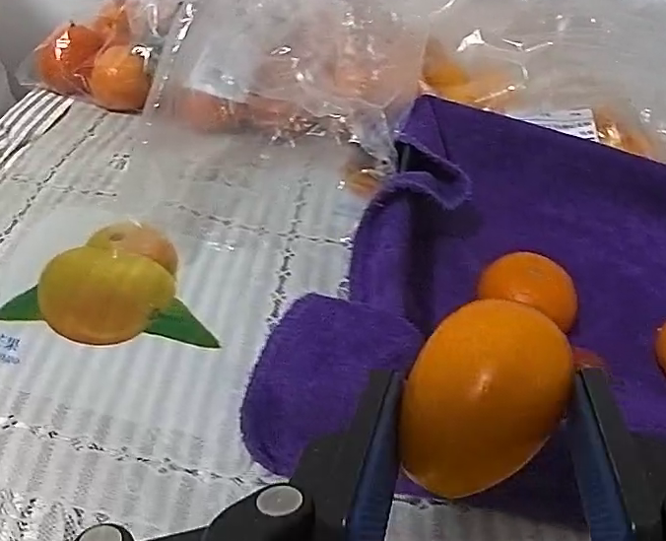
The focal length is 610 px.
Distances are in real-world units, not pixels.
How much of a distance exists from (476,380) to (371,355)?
0.067 m

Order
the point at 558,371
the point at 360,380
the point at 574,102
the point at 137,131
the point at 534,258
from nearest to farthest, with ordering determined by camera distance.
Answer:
the point at 558,371, the point at 360,380, the point at 534,258, the point at 137,131, the point at 574,102

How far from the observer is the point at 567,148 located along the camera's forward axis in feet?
1.034

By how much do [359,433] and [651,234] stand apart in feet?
0.928

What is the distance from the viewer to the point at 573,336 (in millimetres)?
239

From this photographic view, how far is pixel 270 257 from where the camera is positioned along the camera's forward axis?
256mm

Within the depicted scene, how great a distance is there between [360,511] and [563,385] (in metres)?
0.049

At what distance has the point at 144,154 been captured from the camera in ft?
0.964

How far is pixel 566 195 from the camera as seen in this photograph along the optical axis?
31.8cm

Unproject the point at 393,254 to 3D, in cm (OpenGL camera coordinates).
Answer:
(2.1, 0.5, -21.3)

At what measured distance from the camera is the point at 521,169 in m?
0.317

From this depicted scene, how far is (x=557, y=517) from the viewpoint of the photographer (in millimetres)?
175

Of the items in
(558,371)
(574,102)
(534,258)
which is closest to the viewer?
(558,371)

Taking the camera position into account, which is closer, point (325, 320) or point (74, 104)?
point (325, 320)

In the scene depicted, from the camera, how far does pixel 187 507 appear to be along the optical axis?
168 millimetres

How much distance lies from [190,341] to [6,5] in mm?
393

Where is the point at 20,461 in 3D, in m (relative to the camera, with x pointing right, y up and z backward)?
(-0.101, -0.059, -0.166)

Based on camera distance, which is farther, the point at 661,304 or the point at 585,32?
the point at 585,32

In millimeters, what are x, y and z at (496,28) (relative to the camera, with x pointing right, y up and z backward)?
(95, 148, -340)

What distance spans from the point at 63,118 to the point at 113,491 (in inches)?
8.64

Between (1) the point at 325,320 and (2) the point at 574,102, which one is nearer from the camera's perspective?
(1) the point at 325,320

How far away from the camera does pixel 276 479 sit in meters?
0.180

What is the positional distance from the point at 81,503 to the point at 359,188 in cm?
19.9
